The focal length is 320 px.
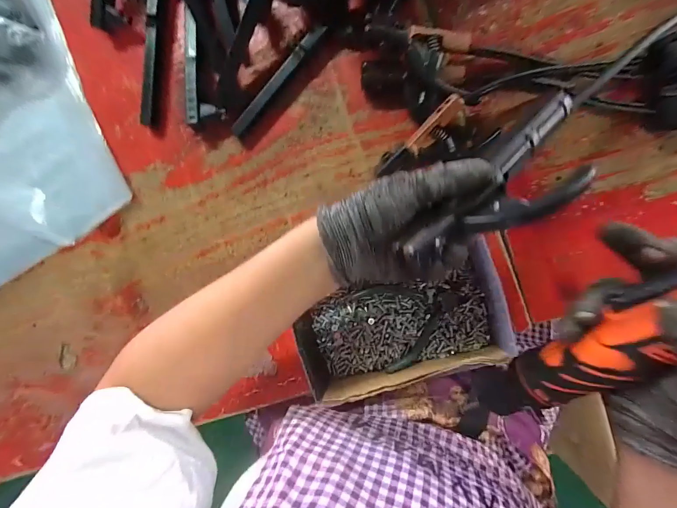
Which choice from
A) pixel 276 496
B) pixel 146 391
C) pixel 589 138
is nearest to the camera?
pixel 276 496

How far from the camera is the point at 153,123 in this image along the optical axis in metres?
0.376

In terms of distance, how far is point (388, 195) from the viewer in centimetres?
20.4

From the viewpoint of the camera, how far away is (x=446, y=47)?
31.6cm

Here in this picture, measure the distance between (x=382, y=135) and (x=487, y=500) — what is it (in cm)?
33.0

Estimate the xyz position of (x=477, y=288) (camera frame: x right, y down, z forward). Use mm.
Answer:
(144, 36, 328)

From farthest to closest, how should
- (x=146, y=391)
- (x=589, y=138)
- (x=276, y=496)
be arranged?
1. (x=589, y=138)
2. (x=146, y=391)
3. (x=276, y=496)

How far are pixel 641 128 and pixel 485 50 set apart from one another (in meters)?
0.171

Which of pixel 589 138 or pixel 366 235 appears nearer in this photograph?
pixel 366 235

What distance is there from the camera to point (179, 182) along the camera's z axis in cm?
38.4

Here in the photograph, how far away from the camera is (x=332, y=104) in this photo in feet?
1.171

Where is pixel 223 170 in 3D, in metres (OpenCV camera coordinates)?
(-0.136, -0.099, 0.377)

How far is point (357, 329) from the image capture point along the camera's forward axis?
351 mm

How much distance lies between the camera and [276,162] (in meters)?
0.367

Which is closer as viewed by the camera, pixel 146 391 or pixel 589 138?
pixel 146 391

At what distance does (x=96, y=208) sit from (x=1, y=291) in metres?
0.170

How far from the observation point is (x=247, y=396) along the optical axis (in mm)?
388

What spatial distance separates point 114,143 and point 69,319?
9.10 inches

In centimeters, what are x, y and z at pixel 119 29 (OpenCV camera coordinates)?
(-25.9, -26.5, 37.6)

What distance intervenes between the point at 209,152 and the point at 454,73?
0.284m

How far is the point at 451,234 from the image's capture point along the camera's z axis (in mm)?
212

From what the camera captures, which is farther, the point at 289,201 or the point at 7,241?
the point at 7,241

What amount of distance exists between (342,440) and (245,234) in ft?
0.800
